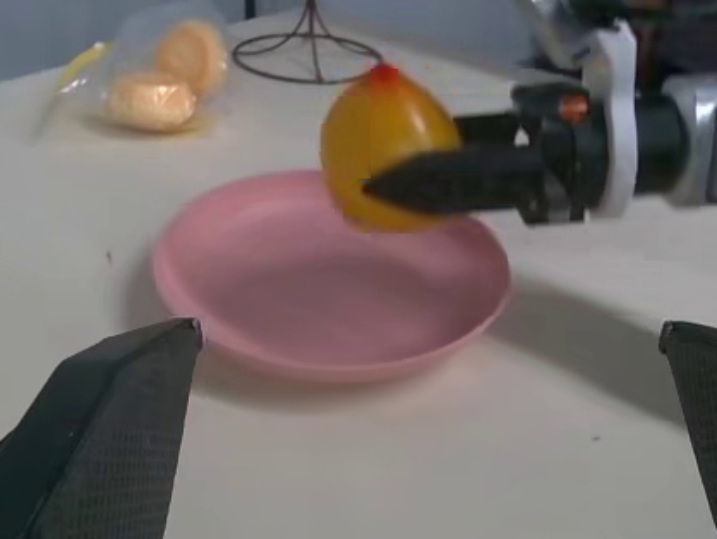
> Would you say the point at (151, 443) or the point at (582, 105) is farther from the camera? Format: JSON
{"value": "point at (582, 105)"}
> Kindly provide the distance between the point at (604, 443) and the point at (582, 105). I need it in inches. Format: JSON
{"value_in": 5.8}
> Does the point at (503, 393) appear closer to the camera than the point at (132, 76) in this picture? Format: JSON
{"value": true}
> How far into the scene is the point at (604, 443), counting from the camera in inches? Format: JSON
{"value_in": 11.7}
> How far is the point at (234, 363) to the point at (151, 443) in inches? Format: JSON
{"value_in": 9.8}
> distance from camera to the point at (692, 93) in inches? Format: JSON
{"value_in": 11.2}
